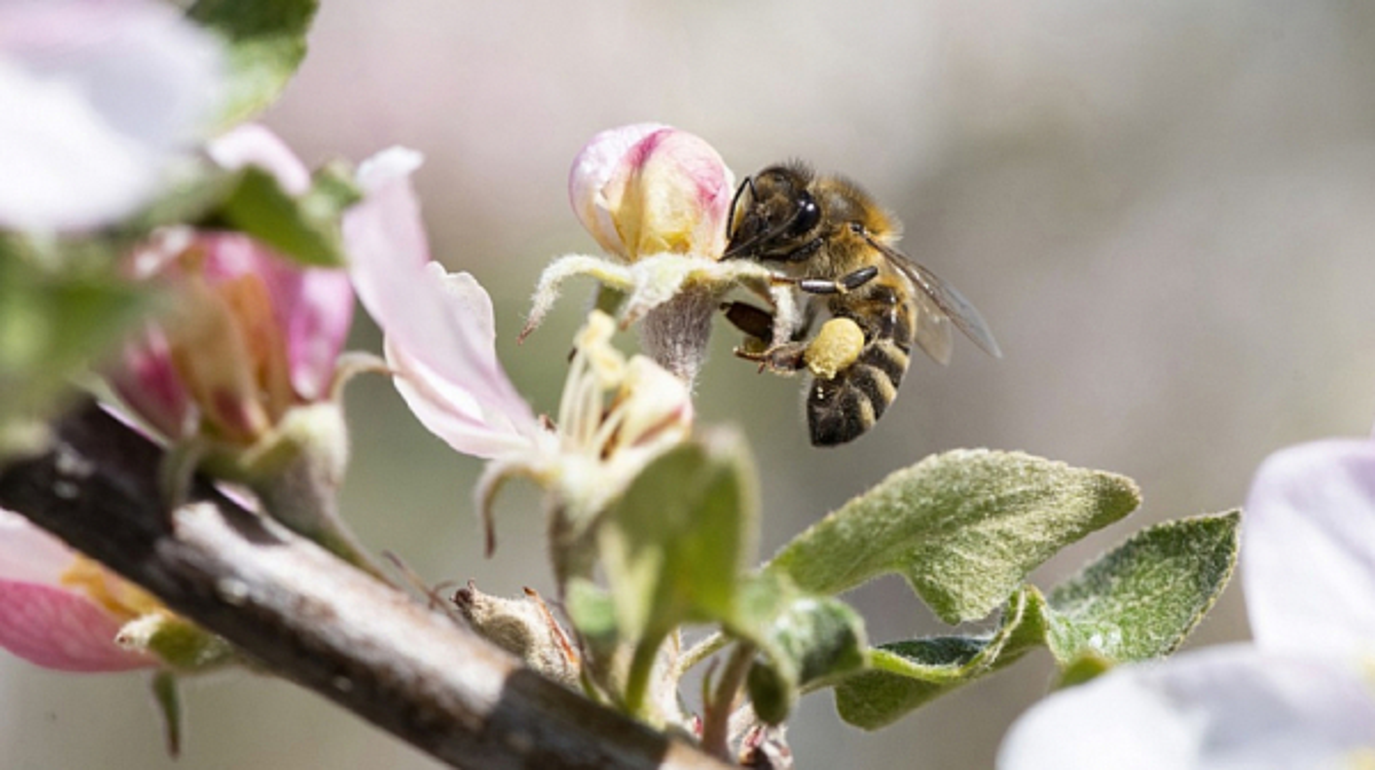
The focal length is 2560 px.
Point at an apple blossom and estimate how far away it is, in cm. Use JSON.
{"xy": [473, 370], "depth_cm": 11.1}
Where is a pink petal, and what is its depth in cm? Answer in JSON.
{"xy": [427, 301], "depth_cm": 10.8}
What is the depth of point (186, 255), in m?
0.103
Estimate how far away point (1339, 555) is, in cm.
10.7
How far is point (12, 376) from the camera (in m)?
0.087
